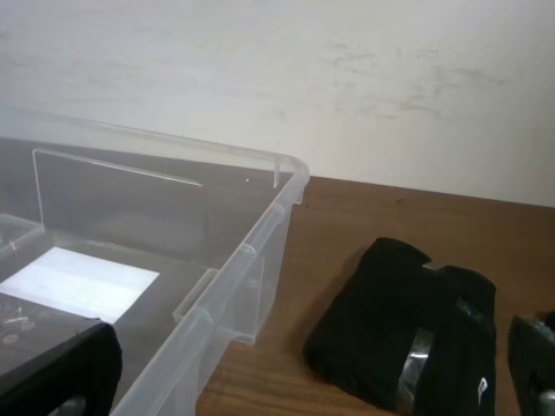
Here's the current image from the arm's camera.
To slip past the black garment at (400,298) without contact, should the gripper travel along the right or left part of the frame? left
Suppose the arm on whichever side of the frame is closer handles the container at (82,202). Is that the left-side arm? yes
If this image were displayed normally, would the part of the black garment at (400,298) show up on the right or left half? right
